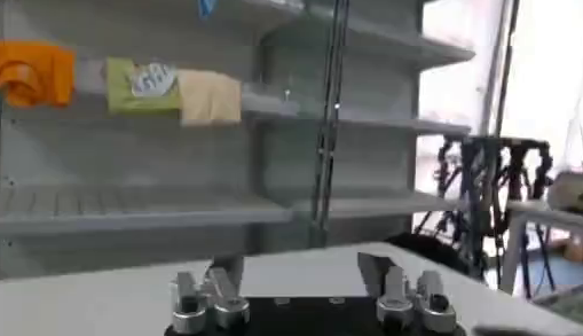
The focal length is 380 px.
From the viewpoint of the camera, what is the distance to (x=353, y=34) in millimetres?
1542

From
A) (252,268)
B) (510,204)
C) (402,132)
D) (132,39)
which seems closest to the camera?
(252,268)

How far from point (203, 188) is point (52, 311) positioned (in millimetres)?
1068

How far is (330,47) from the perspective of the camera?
1187mm

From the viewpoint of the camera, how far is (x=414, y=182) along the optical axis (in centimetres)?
215.4

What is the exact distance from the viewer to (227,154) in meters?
1.56

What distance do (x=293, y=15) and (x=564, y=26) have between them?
2899 mm

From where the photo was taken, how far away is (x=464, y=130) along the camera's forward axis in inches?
71.86

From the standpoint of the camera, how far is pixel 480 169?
2.06 metres

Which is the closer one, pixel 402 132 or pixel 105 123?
pixel 105 123

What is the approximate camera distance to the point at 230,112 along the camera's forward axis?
1.15m

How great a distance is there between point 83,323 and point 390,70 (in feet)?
6.12

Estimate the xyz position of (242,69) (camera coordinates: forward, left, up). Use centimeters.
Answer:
(157.5, 20.7, 41.1)

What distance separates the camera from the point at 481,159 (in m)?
2.06

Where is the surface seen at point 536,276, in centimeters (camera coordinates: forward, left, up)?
(269.7, -172.7, -76.7)

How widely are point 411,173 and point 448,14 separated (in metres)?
0.99

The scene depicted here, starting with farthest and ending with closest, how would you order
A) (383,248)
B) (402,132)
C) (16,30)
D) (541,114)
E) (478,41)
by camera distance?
(541,114), (478,41), (402,132), (16,30), (383,248)

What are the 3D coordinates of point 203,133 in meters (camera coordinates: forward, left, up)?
(1.497, 0.352, 0.137)

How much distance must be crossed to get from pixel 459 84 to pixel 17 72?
7.823 ft

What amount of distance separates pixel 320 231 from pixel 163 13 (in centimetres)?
96.9

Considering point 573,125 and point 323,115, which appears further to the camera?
point 573,125

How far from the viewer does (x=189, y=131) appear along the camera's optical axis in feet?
4.81

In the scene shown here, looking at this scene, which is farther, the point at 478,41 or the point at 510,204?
the point at 478,41
